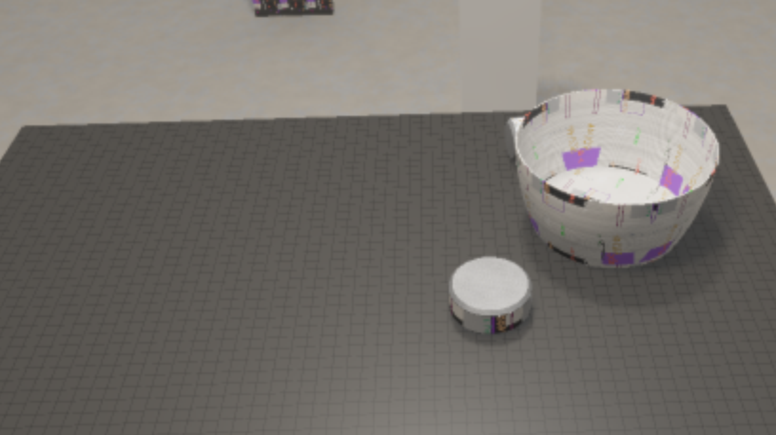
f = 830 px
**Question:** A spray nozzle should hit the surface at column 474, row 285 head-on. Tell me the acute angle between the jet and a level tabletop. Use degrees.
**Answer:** 90 degrees

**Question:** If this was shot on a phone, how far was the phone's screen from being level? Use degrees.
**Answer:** 51 degrees

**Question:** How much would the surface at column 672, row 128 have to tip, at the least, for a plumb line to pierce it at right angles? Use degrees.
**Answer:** 83 degrees

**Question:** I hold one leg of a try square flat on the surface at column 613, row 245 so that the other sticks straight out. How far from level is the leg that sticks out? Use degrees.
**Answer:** 14 degrees

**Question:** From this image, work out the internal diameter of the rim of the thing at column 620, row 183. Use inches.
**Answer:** 8.5 in

